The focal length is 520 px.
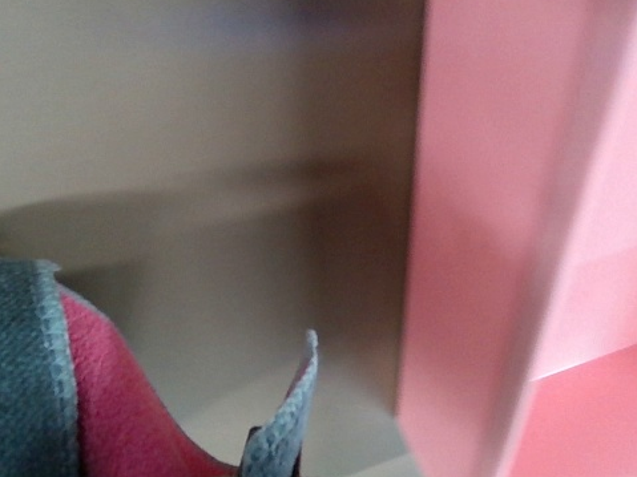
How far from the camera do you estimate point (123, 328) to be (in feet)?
0.726

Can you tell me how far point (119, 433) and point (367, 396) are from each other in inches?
7.31

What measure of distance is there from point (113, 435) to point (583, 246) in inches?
10.79

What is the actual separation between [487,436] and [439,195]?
0.102 metres

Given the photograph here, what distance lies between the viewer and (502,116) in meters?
0.164

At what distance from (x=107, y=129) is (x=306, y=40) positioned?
0.252 ft

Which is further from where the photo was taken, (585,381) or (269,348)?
(585,381)

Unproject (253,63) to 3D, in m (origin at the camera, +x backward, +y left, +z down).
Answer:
(-0.186, 0.023, -0.062)

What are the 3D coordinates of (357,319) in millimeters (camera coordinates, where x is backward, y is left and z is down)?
(-270, -20, 43)

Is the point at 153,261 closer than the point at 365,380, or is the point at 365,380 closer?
the point at 153,261

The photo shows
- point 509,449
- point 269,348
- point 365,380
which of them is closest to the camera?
point 509,449

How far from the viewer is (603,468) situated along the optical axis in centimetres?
31.6

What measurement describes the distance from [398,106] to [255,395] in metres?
0.163

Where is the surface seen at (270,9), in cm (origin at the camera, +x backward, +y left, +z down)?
(-17.9, 1.6, -7.8)

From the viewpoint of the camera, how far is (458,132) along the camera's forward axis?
7.54 inches

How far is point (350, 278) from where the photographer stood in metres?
0.254

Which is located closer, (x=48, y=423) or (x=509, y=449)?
(x=48, y=423)

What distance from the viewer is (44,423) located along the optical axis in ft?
0.476

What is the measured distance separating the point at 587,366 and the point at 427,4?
30.5 centimetres

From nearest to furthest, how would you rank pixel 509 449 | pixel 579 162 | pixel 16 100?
1. pixel 579 162
2. pixel 16 100
3. pixel 509 449

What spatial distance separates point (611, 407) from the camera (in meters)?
0.353

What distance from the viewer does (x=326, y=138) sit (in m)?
0.211

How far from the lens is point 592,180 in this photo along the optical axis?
13.5cm
